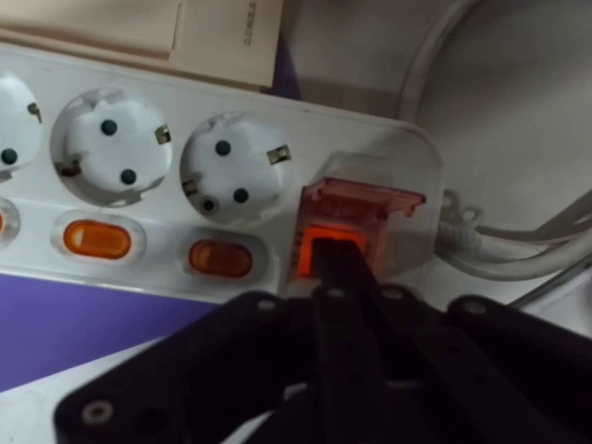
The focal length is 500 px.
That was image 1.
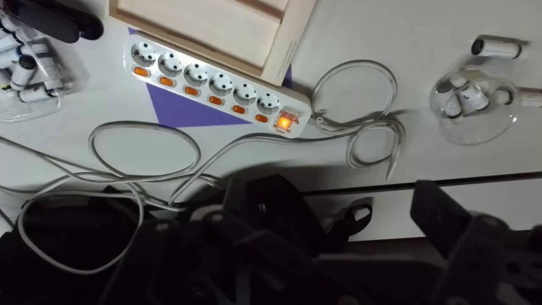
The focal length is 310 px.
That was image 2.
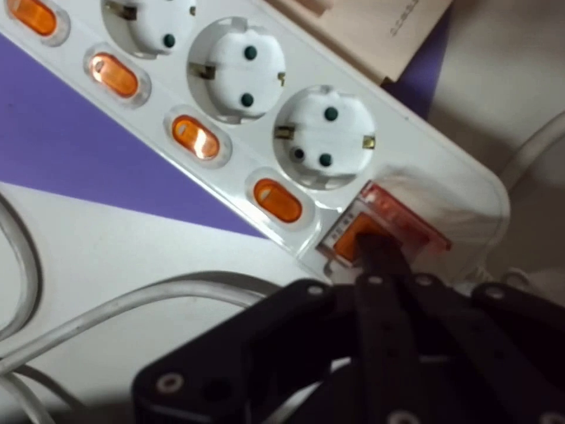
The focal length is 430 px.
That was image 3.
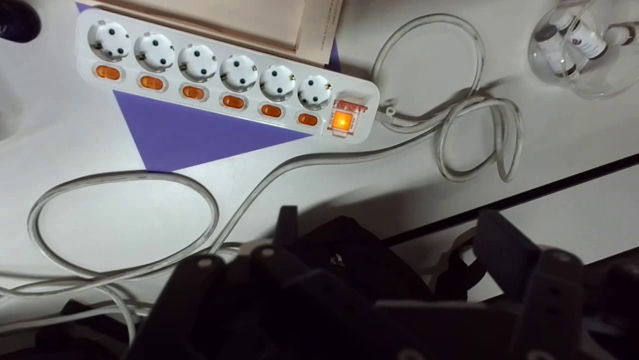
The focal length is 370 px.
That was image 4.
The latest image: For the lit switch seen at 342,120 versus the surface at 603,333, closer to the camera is the surface at 603,333.
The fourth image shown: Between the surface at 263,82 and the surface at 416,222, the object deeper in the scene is the surface at 416,222.
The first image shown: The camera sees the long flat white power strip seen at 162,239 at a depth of 0.17 meters.
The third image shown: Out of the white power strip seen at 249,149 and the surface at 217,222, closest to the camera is the white power strip seen at 249,149.
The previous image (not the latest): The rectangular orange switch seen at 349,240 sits 0.17 meters from the camera.
